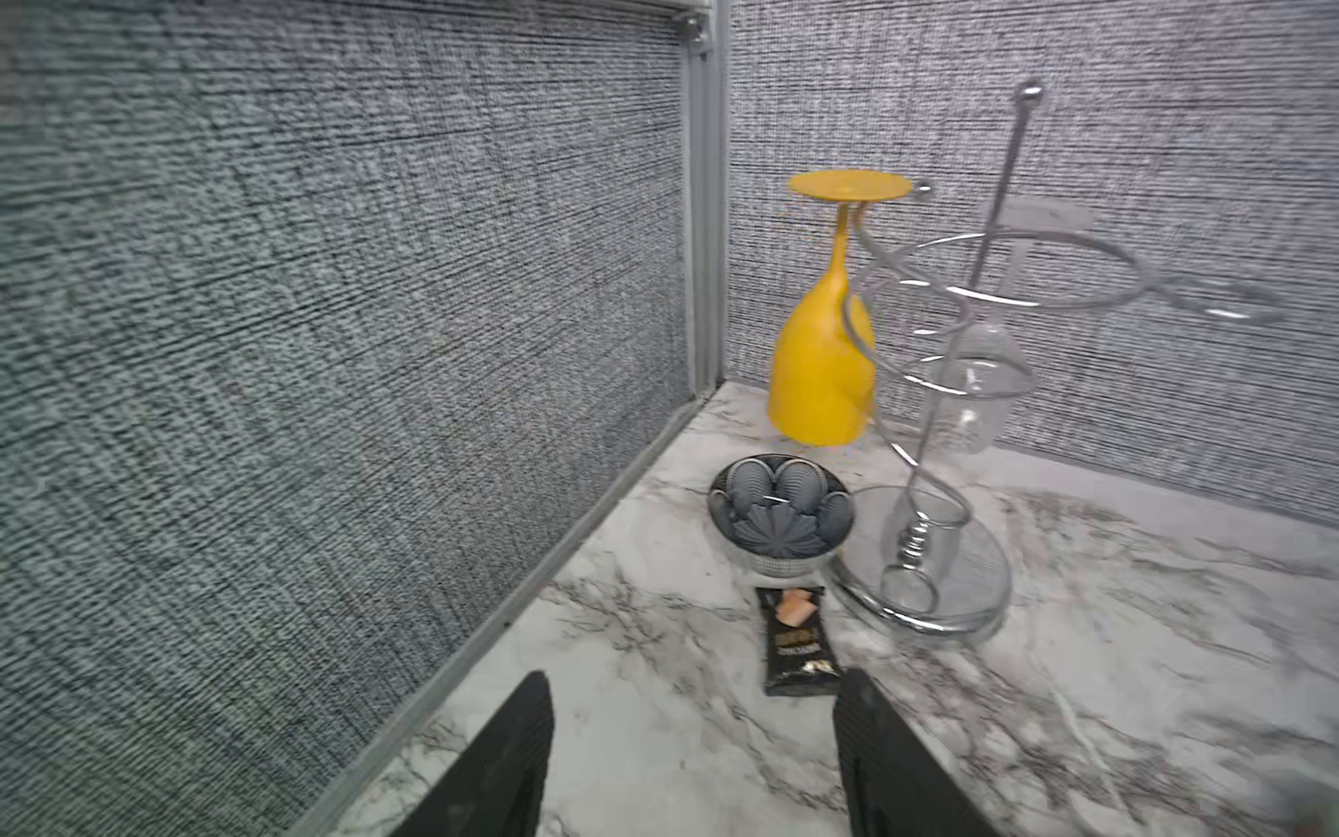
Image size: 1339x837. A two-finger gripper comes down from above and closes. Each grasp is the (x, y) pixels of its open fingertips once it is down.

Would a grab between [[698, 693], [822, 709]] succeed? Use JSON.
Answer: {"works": false, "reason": "slips"}

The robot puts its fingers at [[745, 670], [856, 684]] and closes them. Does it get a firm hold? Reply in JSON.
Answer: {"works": true}

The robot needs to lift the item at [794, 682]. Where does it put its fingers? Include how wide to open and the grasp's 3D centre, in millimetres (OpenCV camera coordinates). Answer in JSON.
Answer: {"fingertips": [[732, 655], [863, 656]], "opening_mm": 89, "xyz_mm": [79, 148, 322]}

